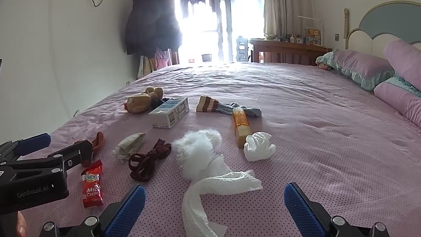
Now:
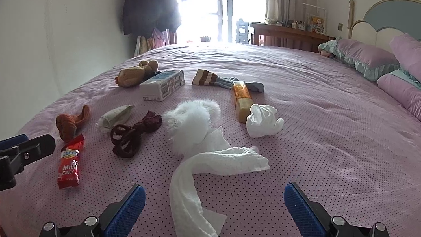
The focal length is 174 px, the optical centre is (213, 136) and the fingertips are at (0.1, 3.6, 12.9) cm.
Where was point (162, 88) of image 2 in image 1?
[169, 117]
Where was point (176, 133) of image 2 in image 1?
[185, 162]
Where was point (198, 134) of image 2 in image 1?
[203, 162]
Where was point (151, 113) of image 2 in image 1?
[161, 141]
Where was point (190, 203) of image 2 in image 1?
[199, 217]
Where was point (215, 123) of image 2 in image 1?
[217, 149]
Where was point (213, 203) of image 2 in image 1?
[217, 217]
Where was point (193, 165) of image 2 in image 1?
[199, 187]
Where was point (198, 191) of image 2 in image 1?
[204, 208]
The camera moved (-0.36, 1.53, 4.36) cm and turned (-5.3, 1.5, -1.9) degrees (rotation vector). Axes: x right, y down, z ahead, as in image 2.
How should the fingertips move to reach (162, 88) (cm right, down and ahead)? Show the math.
Match in image 1: (169, 117)
Lens distortion: too large to triangulate
Depth ≈ 32.6 cm
Right of the camera ≈ -10.1 cm
Down from the camera ≈ -9.4 cm
From the fingertips = (right, down, depth) - fingertips = (-10.1, -9.4, 32.6) - (0.1, 3.6, 12.9) = (-10.2, -13.0, 19.7) cm
Between the fingers? no
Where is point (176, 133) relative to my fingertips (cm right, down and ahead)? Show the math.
Match in image 1: (185, 162)
Lens distortion: small
Without the rotation = (185, 162) rotated by (5.3, -1.5, 1.9) degrees = (180, 145)
Parallax in y = 145 - 133 = 12 px
Pixels from centre = 145 - 136 = 9 px
Depth = (focal length · move down - pixels from centre · move ahead) / parallax = (174 · 1.53 - 9 · 4.36) / 12 = (266.22 - 39.24) / 12 = 226.98 / 12 = 18.9 cm
Right of the camera = (x - centre x) · depth / focal length = (176 - 213) · 18.9 / 174 = -4.0 cm
Down from the camera = (y - centre y) · depth / focal length = (133 - 136) · 18.9 / 174 = -0.3 cm
From the fingertips = (right, down, depth) - fingertips = (-4.0, -0.3, 18.9) - (0.1, 3.6, 12.9) = (-4.1, -3.9, 6.0) cm
Between the fingers? no
